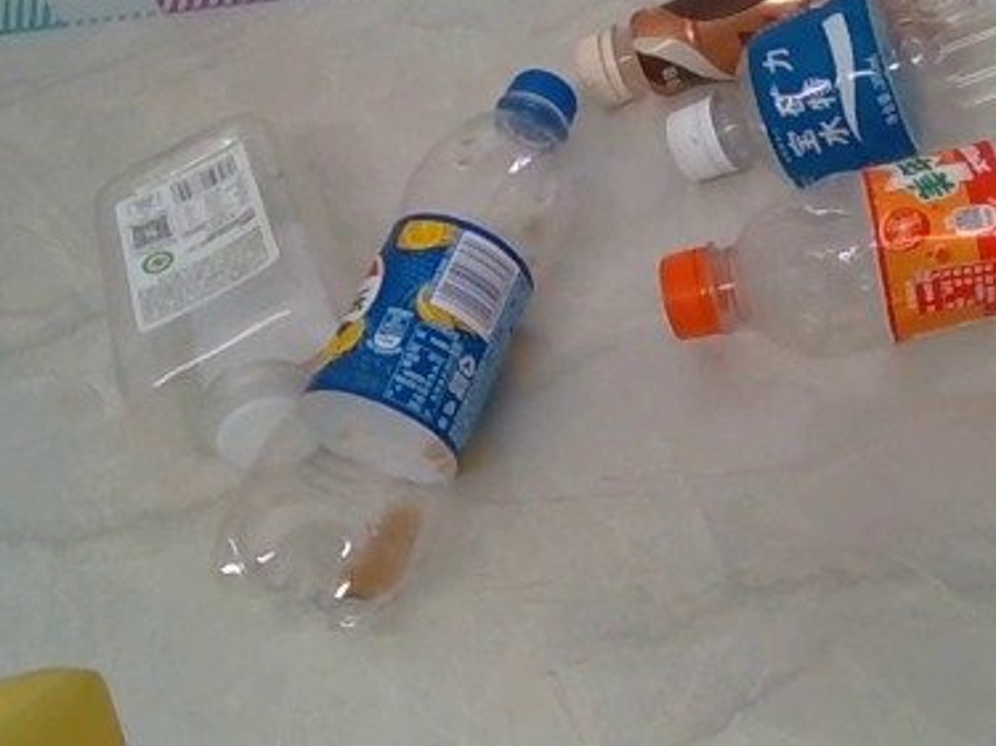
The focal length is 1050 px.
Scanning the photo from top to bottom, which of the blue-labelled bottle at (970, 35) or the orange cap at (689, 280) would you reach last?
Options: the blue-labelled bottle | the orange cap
the orange cap
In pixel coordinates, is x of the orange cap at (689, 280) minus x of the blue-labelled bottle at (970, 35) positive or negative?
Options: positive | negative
negative
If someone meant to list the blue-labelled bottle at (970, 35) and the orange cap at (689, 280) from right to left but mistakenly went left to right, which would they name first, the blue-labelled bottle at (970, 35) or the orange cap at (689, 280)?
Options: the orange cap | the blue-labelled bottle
the orange cap
